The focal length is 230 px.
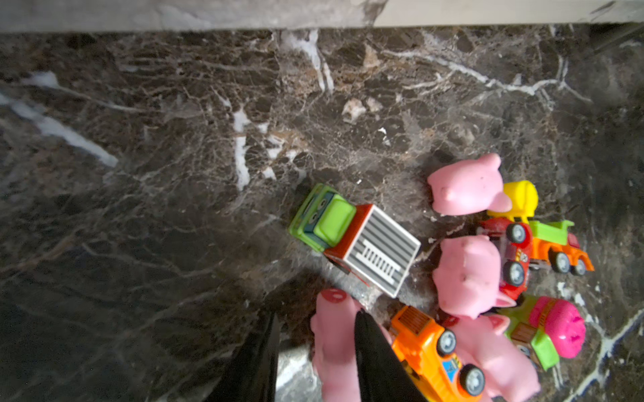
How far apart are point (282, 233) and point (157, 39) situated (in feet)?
0.354

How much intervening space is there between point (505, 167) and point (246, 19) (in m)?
0.201

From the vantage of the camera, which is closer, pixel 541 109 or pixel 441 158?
pixel 441 158

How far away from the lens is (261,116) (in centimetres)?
12.1

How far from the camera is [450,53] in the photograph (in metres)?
0.166

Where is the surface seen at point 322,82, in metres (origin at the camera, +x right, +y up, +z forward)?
(0.003, 0.062, 0.133)

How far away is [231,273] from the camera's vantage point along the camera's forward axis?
0.365 ft

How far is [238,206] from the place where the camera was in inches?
4.51

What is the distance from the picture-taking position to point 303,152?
127 mm

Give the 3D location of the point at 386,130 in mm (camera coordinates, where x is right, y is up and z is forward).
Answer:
(45, 39, 144)

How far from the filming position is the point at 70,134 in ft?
0.316

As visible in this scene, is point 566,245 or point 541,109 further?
point 541,109

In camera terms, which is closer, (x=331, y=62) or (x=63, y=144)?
(x=63, y=144)

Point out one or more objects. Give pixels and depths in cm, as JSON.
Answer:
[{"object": "pink pig", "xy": [335, 351], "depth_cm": 9.4}, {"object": "green truck", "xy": [355, 240], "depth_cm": 9.1}]

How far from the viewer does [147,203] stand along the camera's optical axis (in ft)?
0.337

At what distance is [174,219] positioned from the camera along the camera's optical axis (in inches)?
4.16

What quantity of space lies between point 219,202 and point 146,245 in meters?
0.035

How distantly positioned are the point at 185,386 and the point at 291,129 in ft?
0.413
